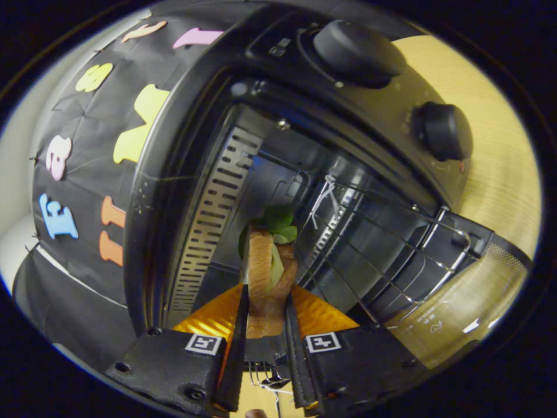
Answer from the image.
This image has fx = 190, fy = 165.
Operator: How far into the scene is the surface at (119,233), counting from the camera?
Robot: The camera is 0.547 metres from the surface at (119,233).
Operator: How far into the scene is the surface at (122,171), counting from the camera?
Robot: The camera is 0.494 metres from the surface at (122,171).
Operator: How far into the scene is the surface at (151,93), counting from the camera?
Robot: The camera is 0.422 metres from the surface at (151,93).
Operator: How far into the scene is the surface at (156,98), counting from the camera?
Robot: The camera is 0.432 metres from the surface at (156,98).
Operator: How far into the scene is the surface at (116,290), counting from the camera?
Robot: The camera is 0.582 metres from the surface at (116,290).
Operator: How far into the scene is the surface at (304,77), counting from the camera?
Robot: The camera is 0.046 metres from the surface at (304,77).
